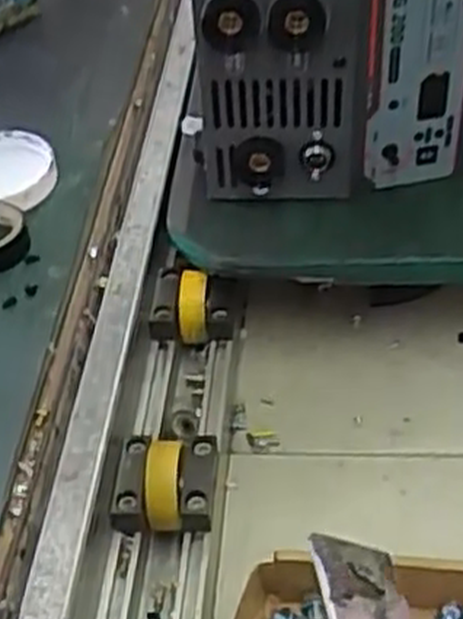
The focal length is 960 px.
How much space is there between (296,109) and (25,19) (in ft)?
1.111

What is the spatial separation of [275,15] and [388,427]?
0.250m

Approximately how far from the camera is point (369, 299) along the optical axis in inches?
25.67

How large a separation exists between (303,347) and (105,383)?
172mm

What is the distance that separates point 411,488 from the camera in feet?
1.819

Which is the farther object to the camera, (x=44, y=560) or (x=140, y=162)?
(x=140, y=162)

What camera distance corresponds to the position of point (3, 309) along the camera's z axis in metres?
0.569

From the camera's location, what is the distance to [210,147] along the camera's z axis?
61.8 centimetres

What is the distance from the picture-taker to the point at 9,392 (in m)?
0.522

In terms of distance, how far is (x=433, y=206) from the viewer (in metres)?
0.617

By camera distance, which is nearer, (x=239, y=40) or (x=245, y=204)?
(x=239, y=40)

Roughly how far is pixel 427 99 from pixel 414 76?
0.018m

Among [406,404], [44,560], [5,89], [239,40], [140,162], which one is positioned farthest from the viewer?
[5,89]

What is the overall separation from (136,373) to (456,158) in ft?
0.820

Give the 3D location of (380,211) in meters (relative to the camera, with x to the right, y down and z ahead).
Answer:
(0.097, -0.063, 0.624)

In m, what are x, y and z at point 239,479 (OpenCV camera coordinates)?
(0.005, 0.102, 0.569)

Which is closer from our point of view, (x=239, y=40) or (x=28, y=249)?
(x=239, y=40)

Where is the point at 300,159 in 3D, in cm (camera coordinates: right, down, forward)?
(4.3, -9.3, 60.0)

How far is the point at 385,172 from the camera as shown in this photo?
62.0cm

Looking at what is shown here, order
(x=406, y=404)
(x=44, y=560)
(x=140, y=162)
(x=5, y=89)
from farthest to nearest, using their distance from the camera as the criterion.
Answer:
(x=5, y=89), (x=140, y=162), (x=406, y=404), (x=44, y=560)

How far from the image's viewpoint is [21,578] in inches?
17.25

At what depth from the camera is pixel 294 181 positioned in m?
0.613

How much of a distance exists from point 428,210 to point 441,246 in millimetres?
50
